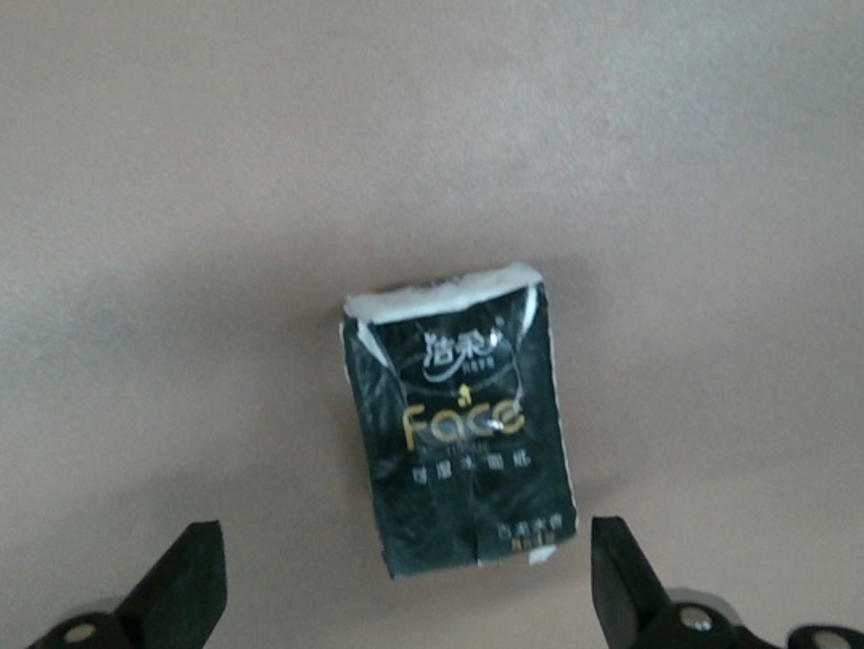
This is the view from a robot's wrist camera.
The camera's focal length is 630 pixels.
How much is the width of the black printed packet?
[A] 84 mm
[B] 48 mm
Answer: [B]
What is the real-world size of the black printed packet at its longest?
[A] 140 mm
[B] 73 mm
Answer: [B]
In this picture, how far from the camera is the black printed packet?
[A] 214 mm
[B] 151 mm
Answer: [B]
